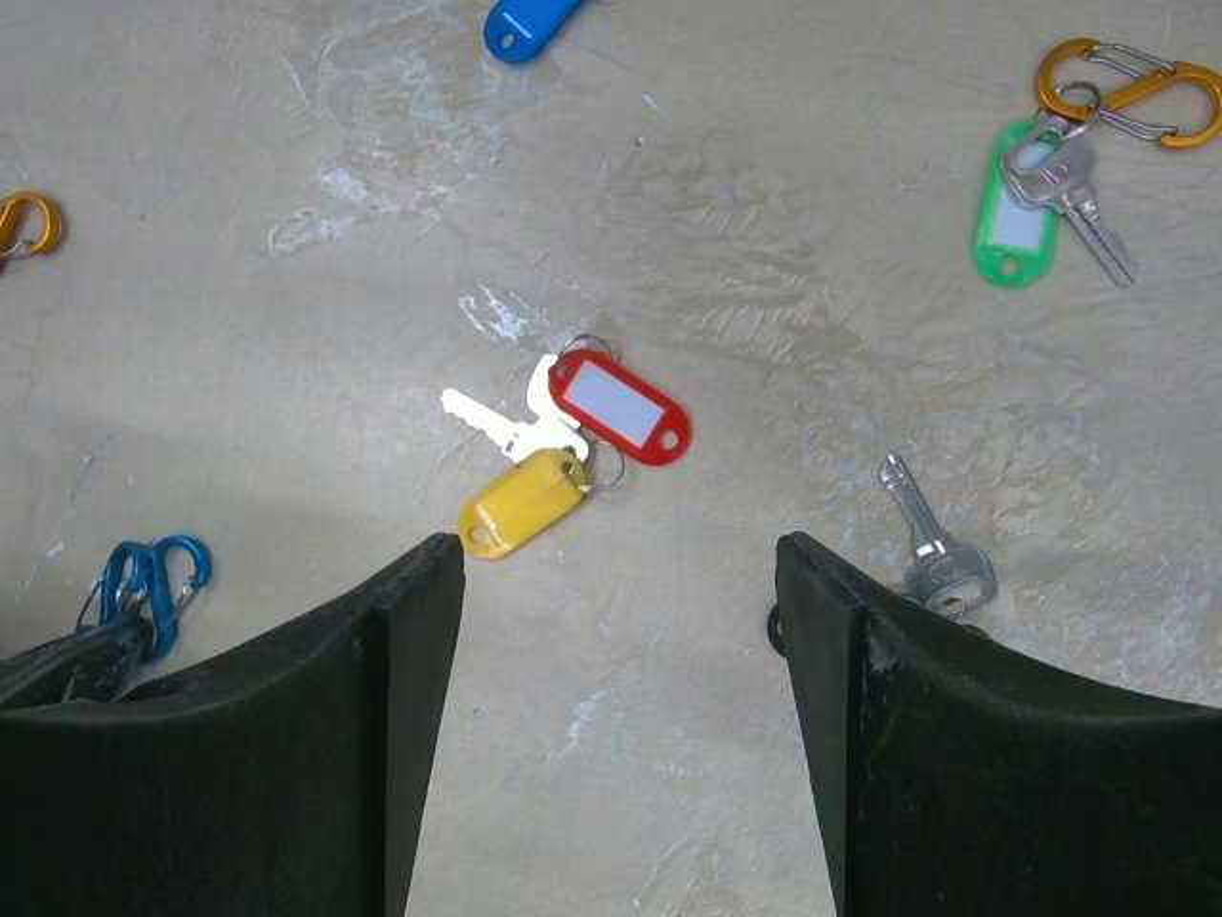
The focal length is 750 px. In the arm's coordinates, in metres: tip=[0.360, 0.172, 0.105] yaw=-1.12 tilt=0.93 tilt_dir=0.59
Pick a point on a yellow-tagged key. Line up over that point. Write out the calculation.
Yellow-tagged key: pixel (537, 491)
Going straight down, the gripper lands at: (672, 525)
Gap right in the picture ≈ -0.043 m
Gap up in the picture ≈ 0.011 m
Picture right, in the arm's axes = (cos(yaw), sin(yaw)) = (cos(-1.12), sin(-1.12)) = (0.436, -0.900)
Picture up, in the arm's axes = (-sin(yaw), cos(yaw)) = (0.900, 0.436)
Move = gap right × picture right + gap up × picture up = -0.043 × (0.436, -0.900) + 0.011 × (0.900, 0.436) = (-0.009, 0.043) m
Target = tip + move = (0.360, 0.172) + (-0.009, 0.043) = (0.351, 0.215) m
Length of the move = √((-0.009)² + 0.043²) = 0.044 m
Lined up before the move (within 0.02 m)? 0.044 ≥ 0.02, so no
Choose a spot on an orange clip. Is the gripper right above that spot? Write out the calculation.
Orange clip: pixel (44, 205)
Going straight down, the gripper lands at: (672, 525)
Gap right in the picture ≈ -0.226 m
Gap up in the picture ≈ 0.115 m
Picture right, in the arm's axes = (cos(yaw), sin(yaw)) = (cos(-1.12), sin(-1.12)) = (0.436, -0.900)
Picture up, in the arm's axes = (-sin(yaw), cos(yaw)) = (0.900, 0.436)
Move = gap right × picture right + gap up × picture up = -0.226 × (0.436, -0.900) + 0.115 × (0.900, 0.436) = (0.005, 0.254) m
Target = tip + move = (0.360, 0.172) + (0.005, 0.254) = (0.365, 0.426) m
Length of the move = √(0.005² + 0.254²) = 0.254 m
Lined up (within 0.02 m)? 0.254 ≥ 0.02, so no
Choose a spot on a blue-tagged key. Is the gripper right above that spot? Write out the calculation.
Blue-tagged key: pixel (524, 39)
Going straight down, the gripper lands at: (672, 525)
Gap right in the picture ≈ -0.045 m
Gap up in the picture ≈ 0.156 m
Picture right, in the arm's axes = (cos(yaw), sin(yaw)) = (cos(-1.12), sin(-1.12)) = (0.436, -0.900)
Picture up, in the arm's axes = (-sin(yaw), cos(yaw)) = (0.900, 0.436)
Move = gap right × picture right + gap up × picture up = -0.045 × (0.436, -0.900) + 0.156 × (0.900, 0.436) = (0.121, 0.109) m
Target = tip + move = (0.360, 0.172) + (0.121, 0.109) = (0.481, 0.281) m
Length of the move = √(0.121² + 0.109²) = 0.163 m
Lined up (within 0.02 m)? 0.163 ≥ 0.02, so no
